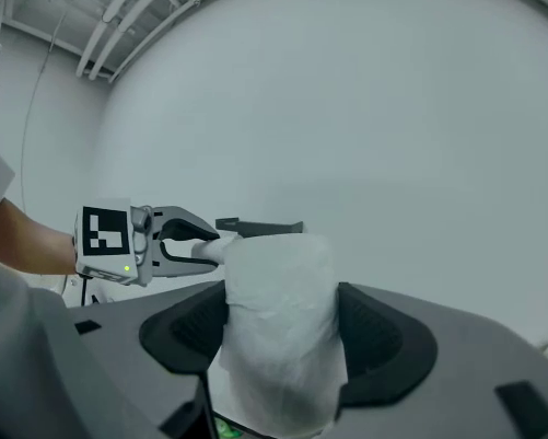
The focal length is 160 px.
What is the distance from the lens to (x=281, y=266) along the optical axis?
0.083m

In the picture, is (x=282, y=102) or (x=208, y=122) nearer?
(x=282, y=102)

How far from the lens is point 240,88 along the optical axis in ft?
1.373

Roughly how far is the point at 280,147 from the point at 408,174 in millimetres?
301

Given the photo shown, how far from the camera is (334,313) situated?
0.272 ft

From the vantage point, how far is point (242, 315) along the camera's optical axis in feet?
0.264

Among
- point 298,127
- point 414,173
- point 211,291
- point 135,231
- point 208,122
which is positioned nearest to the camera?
point 211,291

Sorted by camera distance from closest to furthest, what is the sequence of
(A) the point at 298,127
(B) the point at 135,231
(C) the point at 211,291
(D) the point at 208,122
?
(C) the point at 211,291, (B) the point at 135,231, (A) the point at 298,127, (D) the point at 208,122

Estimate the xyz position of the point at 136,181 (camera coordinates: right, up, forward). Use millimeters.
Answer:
(-661, 166, 654)

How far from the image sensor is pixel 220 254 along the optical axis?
0.243m

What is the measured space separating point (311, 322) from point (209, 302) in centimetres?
5.0

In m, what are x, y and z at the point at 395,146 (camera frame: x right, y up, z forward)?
(0.263, 0.154, 0.283)

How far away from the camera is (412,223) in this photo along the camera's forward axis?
281 mm

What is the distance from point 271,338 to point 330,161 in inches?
13.73

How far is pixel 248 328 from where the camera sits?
3.05 inches

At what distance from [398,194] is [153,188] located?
0.809 m

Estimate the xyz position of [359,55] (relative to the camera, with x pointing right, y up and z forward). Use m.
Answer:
(0.226, 0.437, 0.284)

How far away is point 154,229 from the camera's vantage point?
0.209m

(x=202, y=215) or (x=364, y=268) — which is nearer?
(x=364, y=268)

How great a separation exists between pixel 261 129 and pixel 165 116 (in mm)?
506

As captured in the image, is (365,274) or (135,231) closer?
(135,231)

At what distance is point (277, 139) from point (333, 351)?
411mm

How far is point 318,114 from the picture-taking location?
34.0 cm
